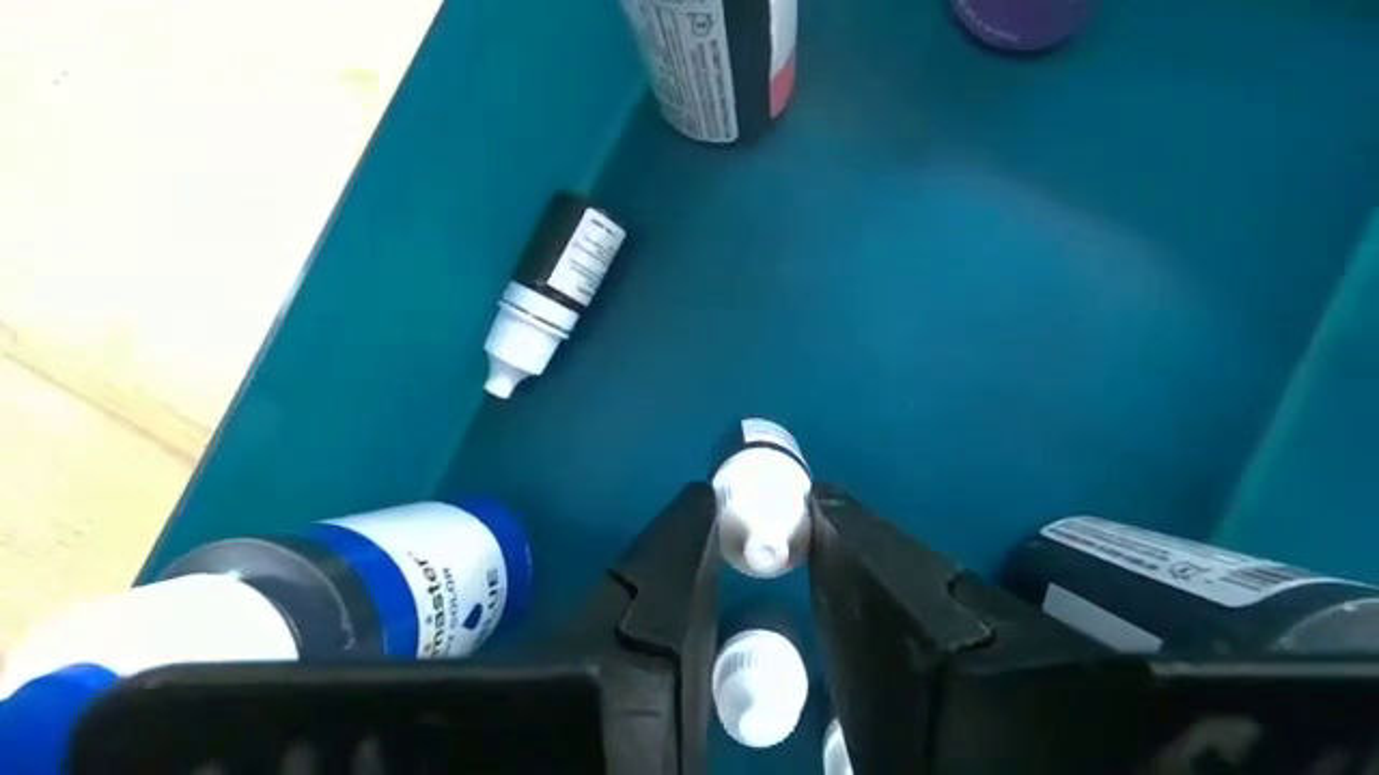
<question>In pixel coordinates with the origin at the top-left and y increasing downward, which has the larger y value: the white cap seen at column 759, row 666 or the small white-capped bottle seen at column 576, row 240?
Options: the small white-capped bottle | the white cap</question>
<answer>the white cap</answer>
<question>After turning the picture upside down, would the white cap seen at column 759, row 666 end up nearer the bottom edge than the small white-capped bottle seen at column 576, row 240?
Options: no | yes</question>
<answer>no</answer>
